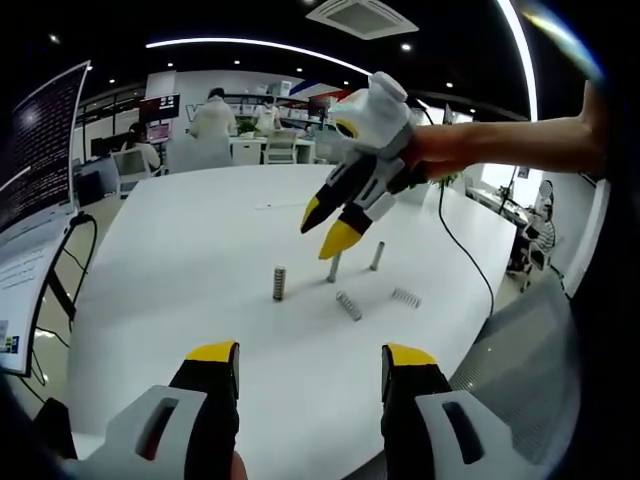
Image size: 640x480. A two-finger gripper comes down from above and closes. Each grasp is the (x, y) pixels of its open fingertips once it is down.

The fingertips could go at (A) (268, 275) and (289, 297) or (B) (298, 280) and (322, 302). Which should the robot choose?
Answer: A

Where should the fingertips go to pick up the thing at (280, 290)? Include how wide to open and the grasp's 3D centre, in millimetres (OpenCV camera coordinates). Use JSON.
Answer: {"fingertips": [[268, 286], [289, 284]], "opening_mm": 30, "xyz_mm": [-50, 50, 292]}

